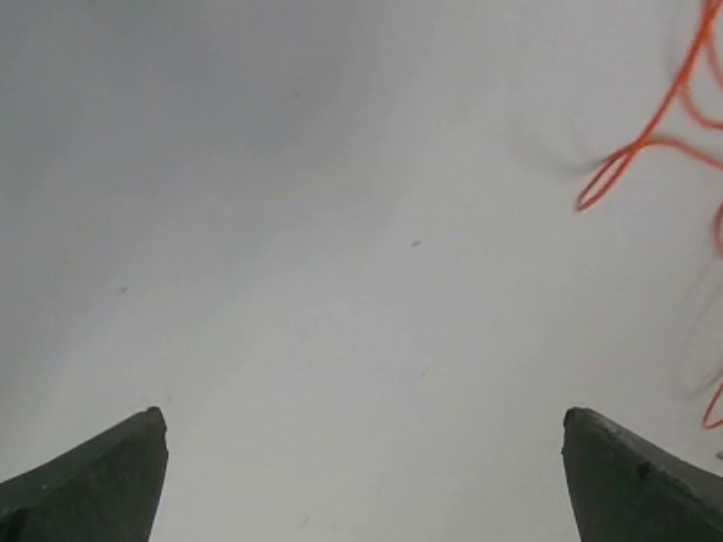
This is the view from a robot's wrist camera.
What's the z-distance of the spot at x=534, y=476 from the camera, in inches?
12.6 inches
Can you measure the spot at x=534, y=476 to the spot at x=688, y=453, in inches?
4.1 inches
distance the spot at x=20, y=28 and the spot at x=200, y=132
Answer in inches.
2.0 inches
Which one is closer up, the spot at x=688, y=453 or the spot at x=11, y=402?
the spot at x=11, y=402
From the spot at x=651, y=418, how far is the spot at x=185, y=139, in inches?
10.3 inches
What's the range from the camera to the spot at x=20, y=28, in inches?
6.8 inches
